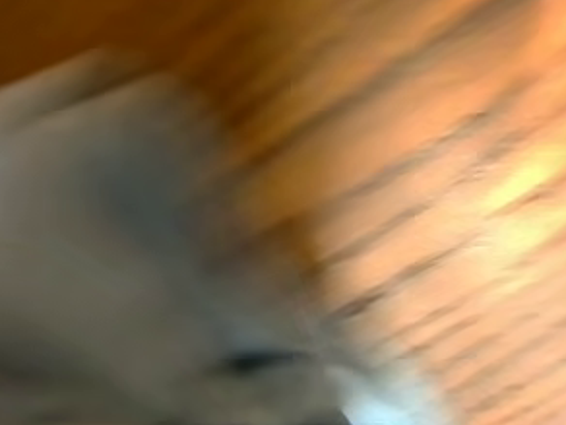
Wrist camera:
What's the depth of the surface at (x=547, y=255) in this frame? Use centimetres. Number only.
9.4
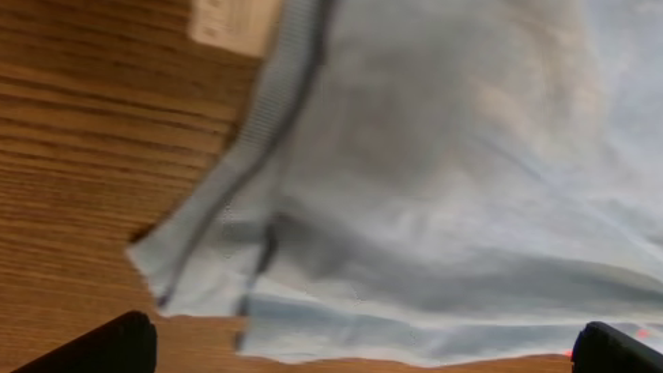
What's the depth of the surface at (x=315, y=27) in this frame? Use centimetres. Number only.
13.6
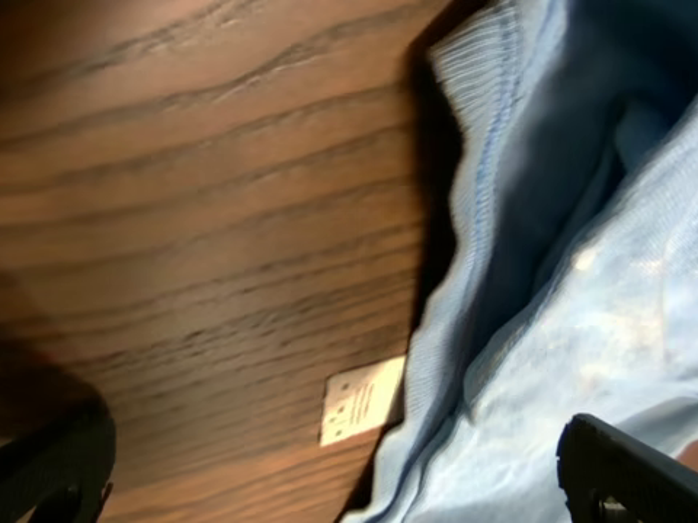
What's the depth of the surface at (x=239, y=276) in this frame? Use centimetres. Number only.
9.5
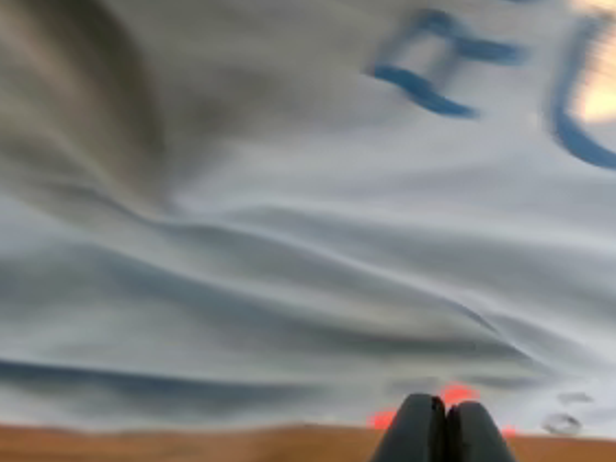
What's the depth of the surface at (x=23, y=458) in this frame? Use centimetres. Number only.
29.6
